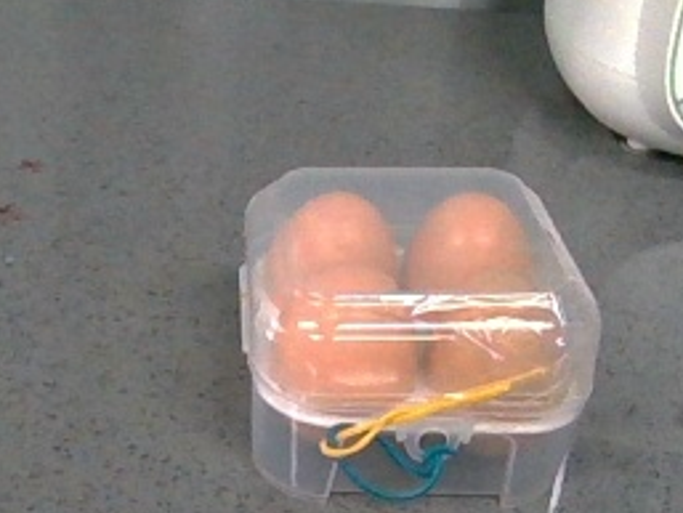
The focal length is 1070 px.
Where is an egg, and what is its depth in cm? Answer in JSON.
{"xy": [466, 240], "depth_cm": 33.6}
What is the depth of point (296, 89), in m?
0.595
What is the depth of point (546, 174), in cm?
51.7
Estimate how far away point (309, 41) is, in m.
0.668
